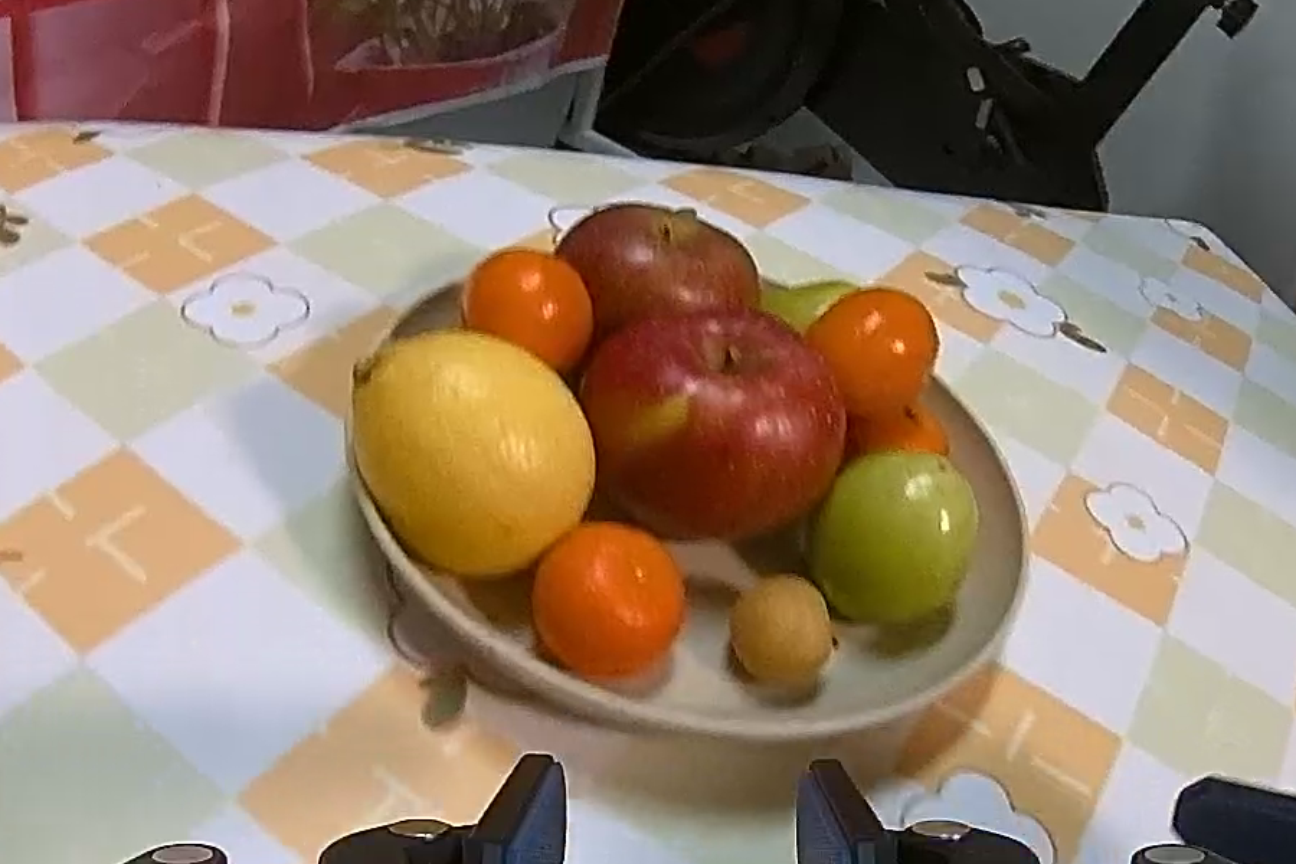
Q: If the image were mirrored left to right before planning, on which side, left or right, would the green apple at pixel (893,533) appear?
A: left
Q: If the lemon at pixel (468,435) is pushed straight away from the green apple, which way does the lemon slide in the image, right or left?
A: left
